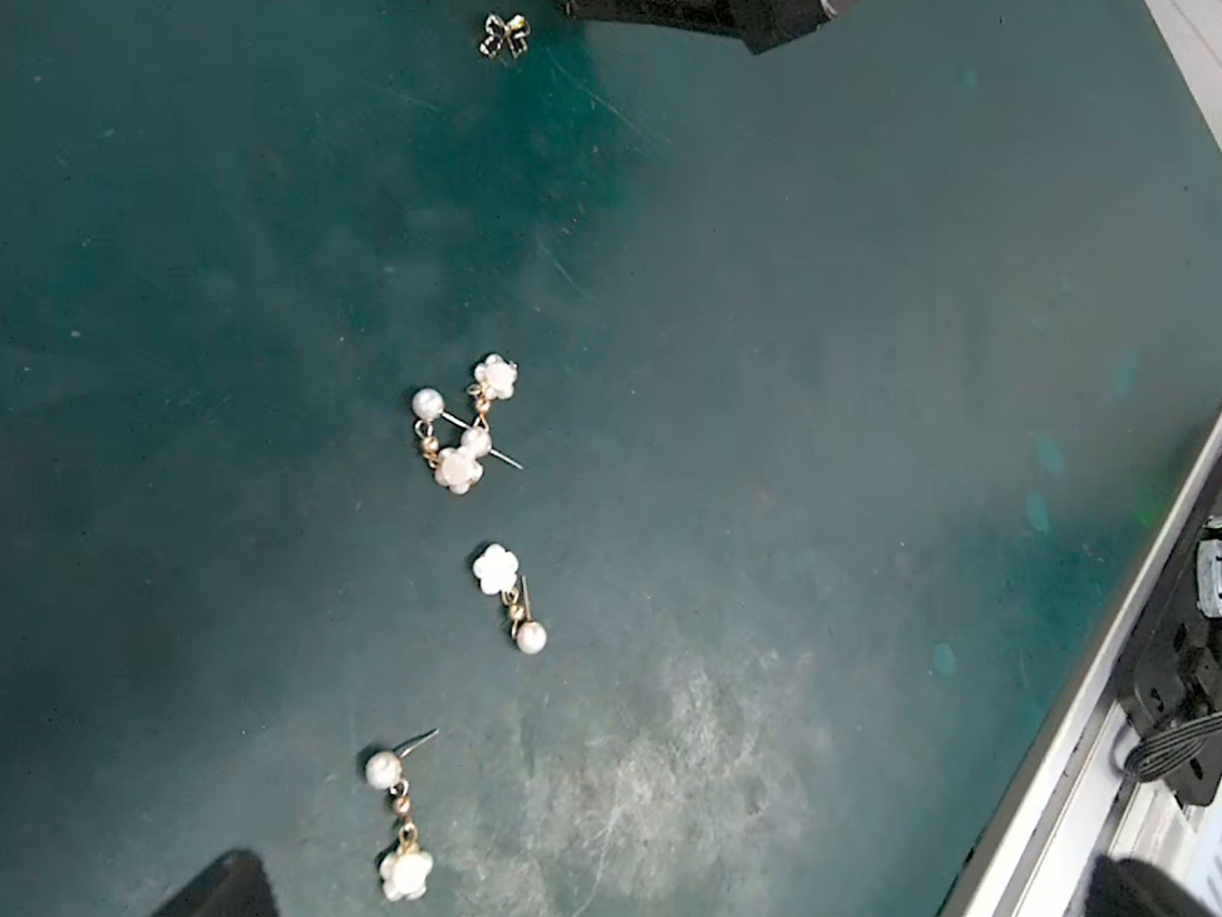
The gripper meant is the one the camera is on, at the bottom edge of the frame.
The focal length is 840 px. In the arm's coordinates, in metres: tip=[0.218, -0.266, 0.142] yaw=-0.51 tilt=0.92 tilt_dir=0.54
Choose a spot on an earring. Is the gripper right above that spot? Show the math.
Earring: at (498, 568)
Spot straight below the gripper: (392, 808)
Gap right in the picture ≈ 0.022 m
Gap up in the picture ≈ 0.056 m
Picture right, in the arm's axes = (cos(yaw), sin(yaw)) = (cos(-0.51), sin(-0.51)) = (0.873, -0.488)
Picture up, in the arm's axes = (-sin(yaw), cos(yaw)) = (0.488, 0.873)
Move = gap right × picture right + gap up × picture up = 0.022 × (0.873, -0.488) + 0.056 × (0.488, 0.873) = (0.047, 0.038) m
Goal = tip + move = (0.218, -0.266) + (0.047, 0.038) = (0.265, -0.228) m
Length of the move = √(0.047² + 0.038²) = 0.060 m
Lined up (within 0.02 m)? 0.060 ≥ 0.02, so no
